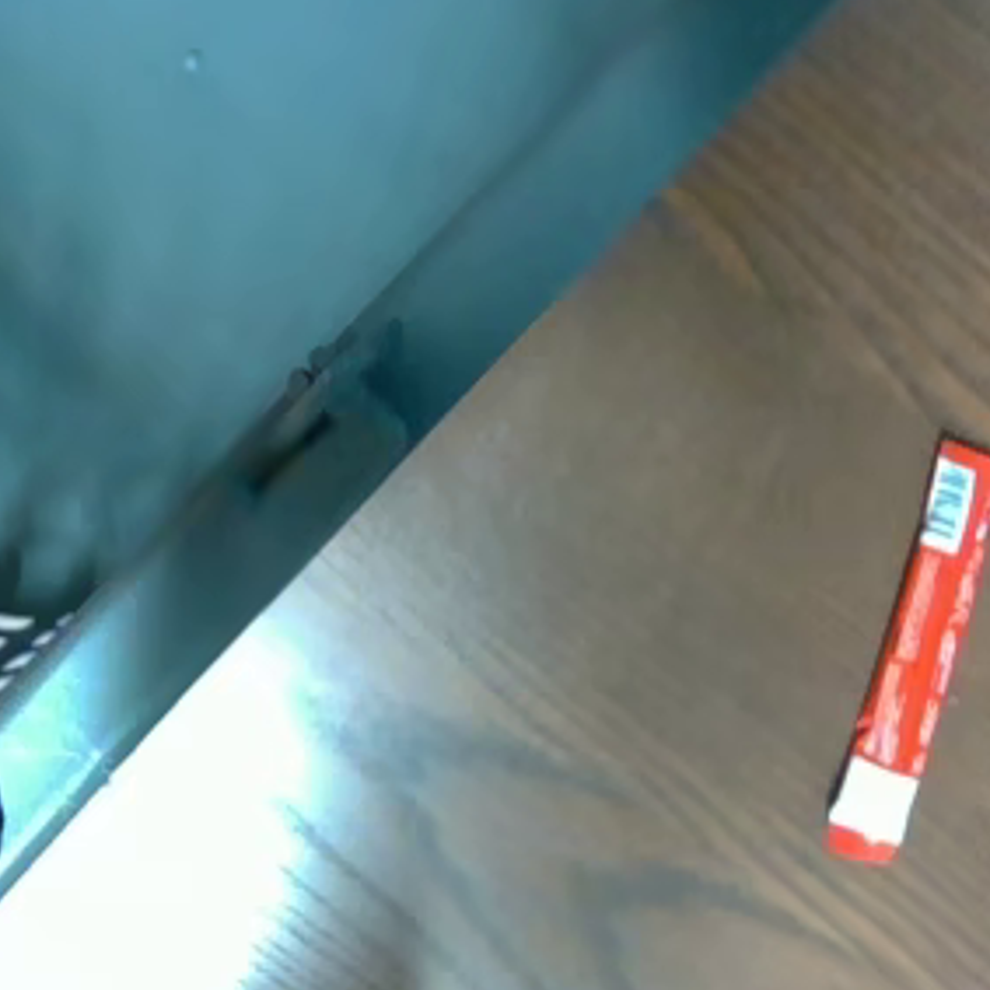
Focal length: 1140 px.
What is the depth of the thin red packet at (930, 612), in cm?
42.9
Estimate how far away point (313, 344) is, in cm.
41.2
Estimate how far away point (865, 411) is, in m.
0.436
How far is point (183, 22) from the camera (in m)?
0.416
